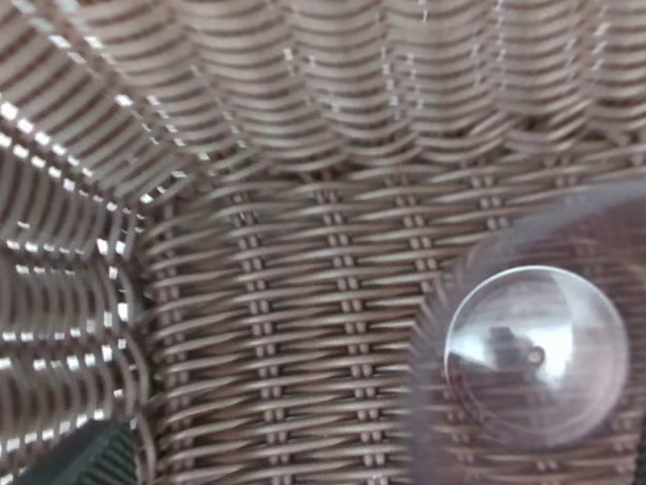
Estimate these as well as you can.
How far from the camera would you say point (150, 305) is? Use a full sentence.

Point (150, 305) has a depth from the camera of 8.7 inches.

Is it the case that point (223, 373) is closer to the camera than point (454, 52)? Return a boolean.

false

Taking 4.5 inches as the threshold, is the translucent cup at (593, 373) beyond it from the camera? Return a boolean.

true

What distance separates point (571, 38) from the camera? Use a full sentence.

Point (571, 38) lies at roughly 6.9 inches from the camera.

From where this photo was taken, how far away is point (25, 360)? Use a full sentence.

Point (25, 360) has a depth from the camera of 7.1 inches.

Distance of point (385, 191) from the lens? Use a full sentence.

The distance from the camera to point (385, 191) comes out to 8.5 inches.

